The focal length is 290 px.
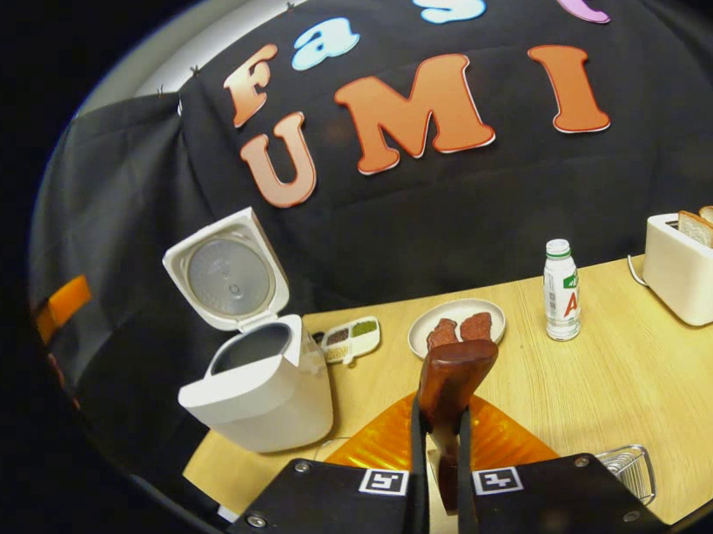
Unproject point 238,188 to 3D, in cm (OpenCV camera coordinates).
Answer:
(-47.6, -33.2, 98.2)

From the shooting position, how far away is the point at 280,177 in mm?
874

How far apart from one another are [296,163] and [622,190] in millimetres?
949

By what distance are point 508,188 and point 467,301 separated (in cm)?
33.9

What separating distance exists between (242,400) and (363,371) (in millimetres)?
314

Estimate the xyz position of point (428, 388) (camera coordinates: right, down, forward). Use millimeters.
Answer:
(26, 55, 99)

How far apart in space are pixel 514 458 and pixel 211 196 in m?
1.299

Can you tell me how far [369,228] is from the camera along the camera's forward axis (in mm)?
821

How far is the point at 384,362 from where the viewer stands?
1.859 ft

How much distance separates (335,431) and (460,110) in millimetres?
824

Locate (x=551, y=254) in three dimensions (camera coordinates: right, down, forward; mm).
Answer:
(283, -23, 339)

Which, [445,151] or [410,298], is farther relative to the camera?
[410,298]

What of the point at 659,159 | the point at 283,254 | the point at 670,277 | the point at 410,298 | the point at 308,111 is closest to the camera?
the point at 670,277

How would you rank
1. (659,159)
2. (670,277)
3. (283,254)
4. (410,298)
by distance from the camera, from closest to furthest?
(670,277) → (659,159) → (410,298) → (283,254)

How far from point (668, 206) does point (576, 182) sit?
315 mm

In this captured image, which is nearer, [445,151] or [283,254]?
[445,151]

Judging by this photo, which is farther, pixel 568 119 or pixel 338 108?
pixel 338 108

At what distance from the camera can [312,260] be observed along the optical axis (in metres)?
0.986

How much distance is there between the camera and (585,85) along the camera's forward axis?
1.206 ft

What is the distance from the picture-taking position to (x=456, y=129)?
1.904 feet

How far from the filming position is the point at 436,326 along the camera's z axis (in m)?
0.584

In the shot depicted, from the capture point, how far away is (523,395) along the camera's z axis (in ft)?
1.040

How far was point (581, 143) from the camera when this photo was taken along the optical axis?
450 millimetres
